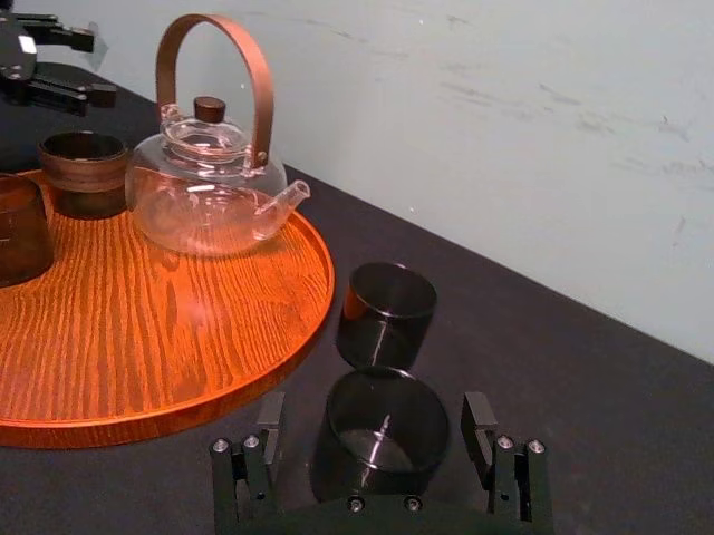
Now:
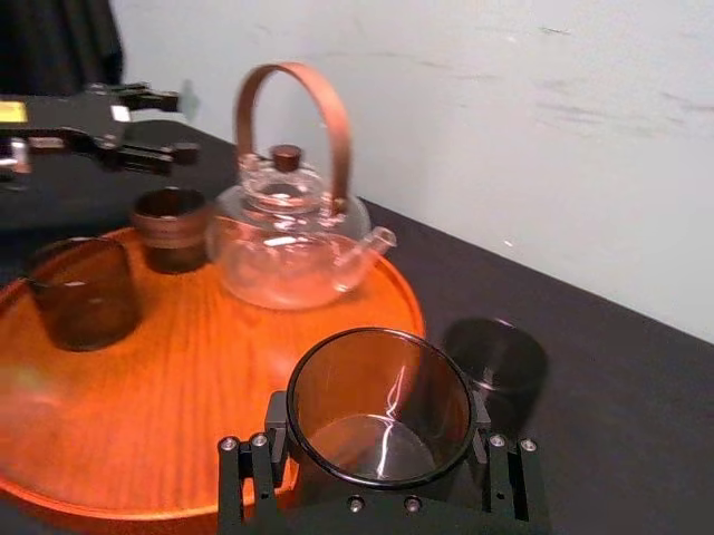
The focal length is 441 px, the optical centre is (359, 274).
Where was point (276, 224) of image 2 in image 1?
[198, 172]
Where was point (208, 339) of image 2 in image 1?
[126, 280]
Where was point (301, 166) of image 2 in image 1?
[222, 119]
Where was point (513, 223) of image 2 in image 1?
[417, 190]
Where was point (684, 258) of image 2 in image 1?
[550, 225]
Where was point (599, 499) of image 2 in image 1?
hidden
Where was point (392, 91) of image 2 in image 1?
[312, 58]
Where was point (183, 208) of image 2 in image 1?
[98, 153]
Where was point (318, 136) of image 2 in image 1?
[239, 93]
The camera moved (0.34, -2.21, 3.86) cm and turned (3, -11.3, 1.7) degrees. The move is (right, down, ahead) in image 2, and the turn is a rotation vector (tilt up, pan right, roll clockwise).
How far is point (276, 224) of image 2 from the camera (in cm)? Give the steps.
In image 1: (198, 172)
Lens distortion: small
With the camera's turn undone = (198, 172) rotated by (-3, 11.3, -1.7) degrees = (290, 204)
Disparity in y = 204 - 224 = -20 px
Pixels from centre = 204 - 274 = -70 px
Depth = (focal length × move down - pixels from centre × move ahead) / disparity = (441 × (-2.21) - (-70) × 3.86) / (-20) = (-974.61 - (-270.2)) / (-20) = -704.41 / (-20) = 35.2 cm
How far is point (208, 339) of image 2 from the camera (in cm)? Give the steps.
In image 1: (126, 280)
Lens distortion: small
With the camera's turn undone = (126, 280) rotated by (-3, 11.3, -1.7) degrees = (228, 307)
Disparity in y = 307 - 339 = -32 px
Pixels from centre = 307 - 274 = 33 px
Depth = (focal length × move down - pixels from centre × move ahead) / disparity = (441 × (-2.21) - 33 × 3.86) / (-32) = (-974.61 - 127.38) / (-32) = -1101.99 / (-32) = 34.4 cm
